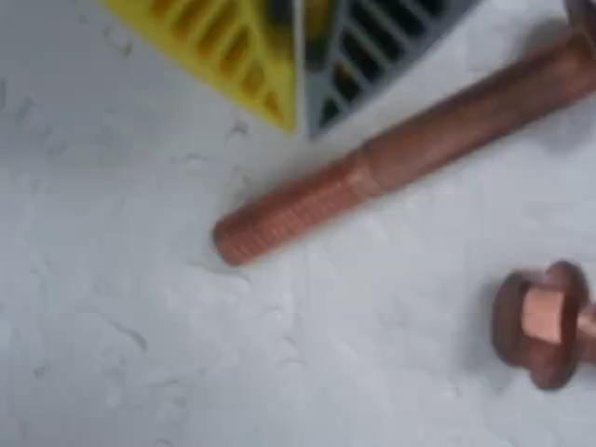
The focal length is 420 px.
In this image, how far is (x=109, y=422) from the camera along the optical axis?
0.473ft

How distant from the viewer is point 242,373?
5.82 inches

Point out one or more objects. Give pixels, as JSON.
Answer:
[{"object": "bare bolt", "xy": [399, 154]}]
